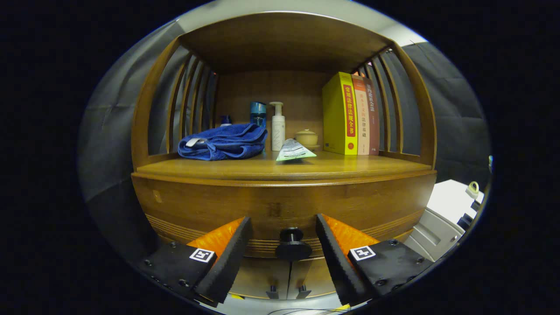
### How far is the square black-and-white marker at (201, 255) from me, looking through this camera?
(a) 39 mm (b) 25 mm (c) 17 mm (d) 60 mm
d

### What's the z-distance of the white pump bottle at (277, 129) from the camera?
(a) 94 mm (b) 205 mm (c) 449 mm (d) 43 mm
c

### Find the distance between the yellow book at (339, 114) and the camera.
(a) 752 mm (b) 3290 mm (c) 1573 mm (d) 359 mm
d

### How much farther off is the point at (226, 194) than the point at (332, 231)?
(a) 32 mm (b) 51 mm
a

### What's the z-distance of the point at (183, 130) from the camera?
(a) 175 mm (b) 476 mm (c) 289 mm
c

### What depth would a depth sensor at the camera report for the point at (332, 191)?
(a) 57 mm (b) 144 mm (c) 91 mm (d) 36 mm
b

